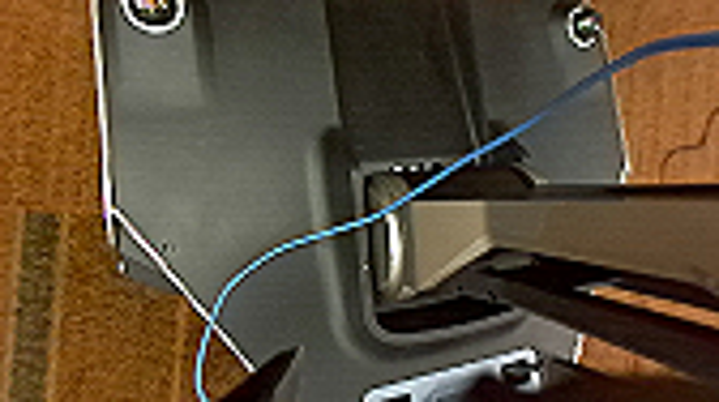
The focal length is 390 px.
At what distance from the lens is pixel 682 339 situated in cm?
15.3

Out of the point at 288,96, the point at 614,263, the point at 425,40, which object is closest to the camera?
the point at 614,263

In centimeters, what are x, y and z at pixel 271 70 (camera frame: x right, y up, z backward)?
(-9.1, 13.6, -40.5)

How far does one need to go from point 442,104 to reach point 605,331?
1.190 ft

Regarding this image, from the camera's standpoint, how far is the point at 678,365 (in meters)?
0.154

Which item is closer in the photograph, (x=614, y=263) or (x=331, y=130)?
(x=614, y=263)

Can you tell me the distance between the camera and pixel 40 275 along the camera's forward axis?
582mm

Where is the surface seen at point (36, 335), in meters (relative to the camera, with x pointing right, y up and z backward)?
(-0.484, -0.202, -0.582)

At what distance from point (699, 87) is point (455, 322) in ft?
3.728

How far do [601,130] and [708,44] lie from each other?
413 mm

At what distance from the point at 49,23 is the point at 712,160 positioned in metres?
1.528

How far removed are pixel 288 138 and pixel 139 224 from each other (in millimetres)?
161

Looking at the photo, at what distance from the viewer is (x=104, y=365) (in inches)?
24.06

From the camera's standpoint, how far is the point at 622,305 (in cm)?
18.8

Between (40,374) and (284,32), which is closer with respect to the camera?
(284,32)

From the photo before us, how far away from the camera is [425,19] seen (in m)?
0.516

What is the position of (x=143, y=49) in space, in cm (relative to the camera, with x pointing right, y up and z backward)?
(-20.6, 14.6, -37.2)

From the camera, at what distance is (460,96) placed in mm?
506

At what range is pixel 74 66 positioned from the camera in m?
0.590

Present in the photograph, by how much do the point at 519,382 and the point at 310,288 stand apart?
0.279 meters

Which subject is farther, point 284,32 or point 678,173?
point 678,173

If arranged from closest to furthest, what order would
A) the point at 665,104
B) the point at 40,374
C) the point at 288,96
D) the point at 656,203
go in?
1. the point at 656,203
2. the point at 288,96
3. the point at 40,374
4. the point at 665,104

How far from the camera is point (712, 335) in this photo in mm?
149
